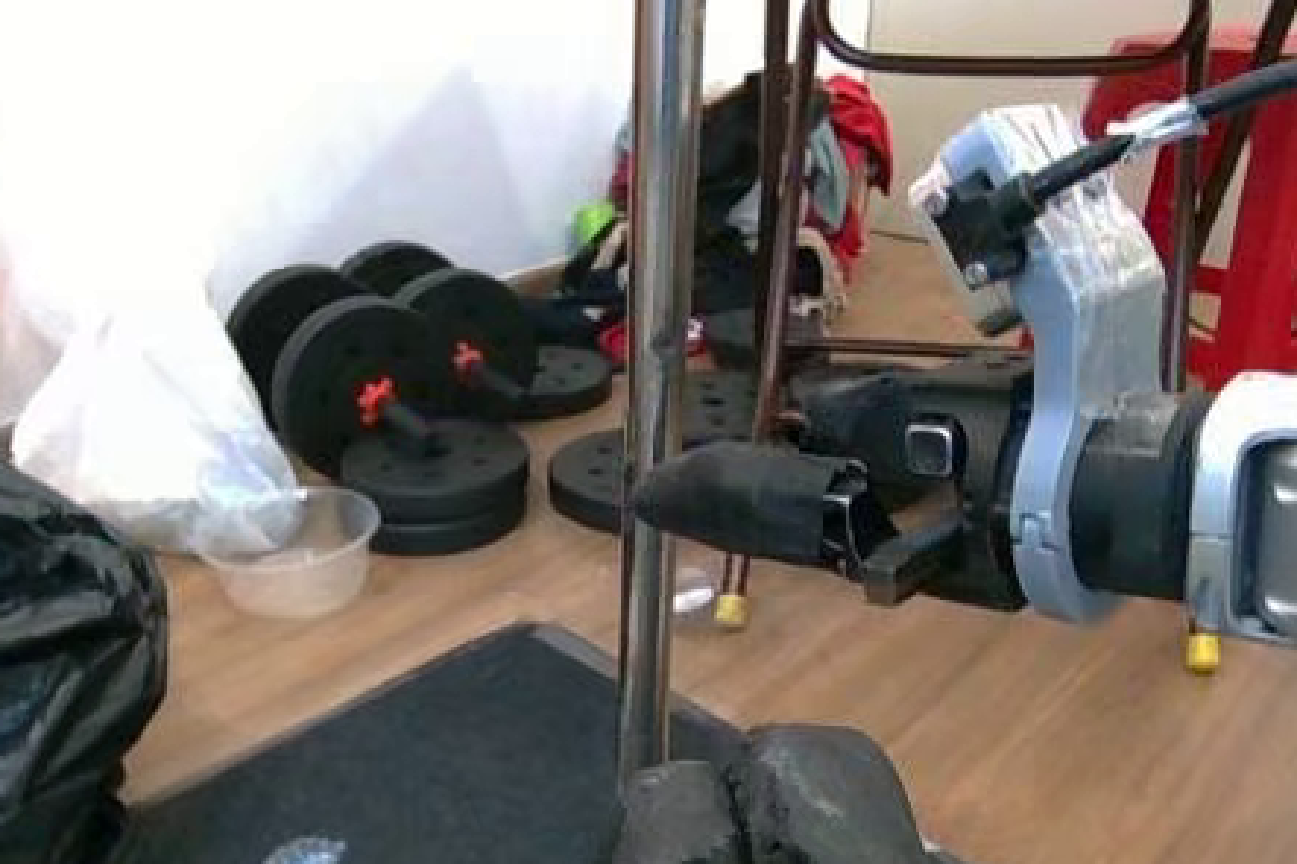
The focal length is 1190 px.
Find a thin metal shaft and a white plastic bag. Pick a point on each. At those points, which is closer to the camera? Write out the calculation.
Thin metal shaft: at (648, 364), depth ≈ 36.0 cm
White plastic bag: at (147, 429), depth ≈ 111.7 cm
Depths: 36.0 < 111.7
Closer: thin metal shaft
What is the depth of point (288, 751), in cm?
89.5
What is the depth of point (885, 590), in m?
0.293
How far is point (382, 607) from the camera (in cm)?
107.5
